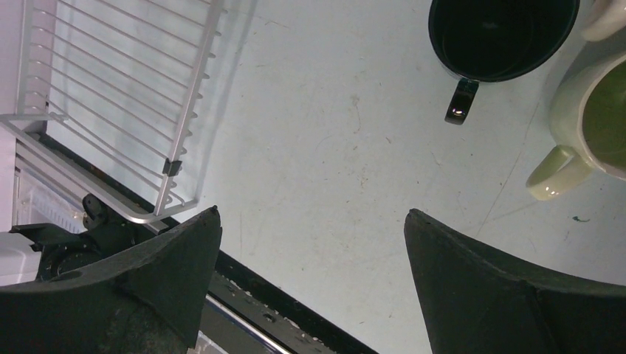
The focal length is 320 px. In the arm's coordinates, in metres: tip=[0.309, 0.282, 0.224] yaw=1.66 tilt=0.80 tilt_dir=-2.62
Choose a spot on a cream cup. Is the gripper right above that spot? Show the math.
Cream cup: pixel (590, 125)
Going straight down, the gripper lands at: (391, 160)
Error right in the picture ≈ 0.166 m
Error up in the picture ≈ 0.040 m
Picture right, in the arm's axes = (cos(yaw), sin(yaw)) = (cos(1.66), sin(1.66)) = (-0.089, 0.996)
Picture up, in the arm's axes = (-sin(yaw), cos(yaw)) = (-0.996, -0.089)
Move = error right · picture right + error up · picture up = 0.166 · (-0.089, 0.996) + 0.040 · (-0.996, -0.089) = (-0.055, 0.162) m
Goal = tip + move = (0.309, 0.282) + (-0.055, 0.162) = (0.254, 0.444) m
Distance to move = √((-0.055)² + 0.162²) = 0.171 m
Lined up (within 0.02 m)? 0.171 ≥ 0.02, so no
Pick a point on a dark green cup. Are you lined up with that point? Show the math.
Dark green cup: pixel (501, 36)
Going straight down, the gripper lands at: (391, 160)
Error right in the picture ≈ 0.093 m
Error up in the picture ≈ 0.117 m
Picture right, in the arm's axes = (cos(yaw), sin(yaw)) = (cos(1.66), sin(1.66)) = (-0.089, 0.996)
Picture up, in the arm's axes = (-sin(yaw), cos(yaw)) = (-0.996, -0.089)
Move = error right · picture right + error up · picture up = 0.093 · (-0.089, 0.996) + 0.117 · (-0.996, -0.089) = (-0.125, 0.082) m
Goal = tip + move = (0.309, 0.282) + (-0.125, 0.082) = (0.184, 0.364) m
Distance to move = √((-0.125)² + 0.082²) = 0.149 m
Lined up (within 0.02 m)? 0.149 ≥ 0.02, so no
